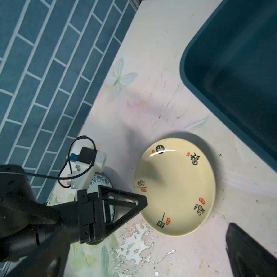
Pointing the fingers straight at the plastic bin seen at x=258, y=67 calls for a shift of 17.2 centimetres to the right and 7.2 centimetres up.
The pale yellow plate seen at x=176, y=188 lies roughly 19.7 centimetres from the fingertips.
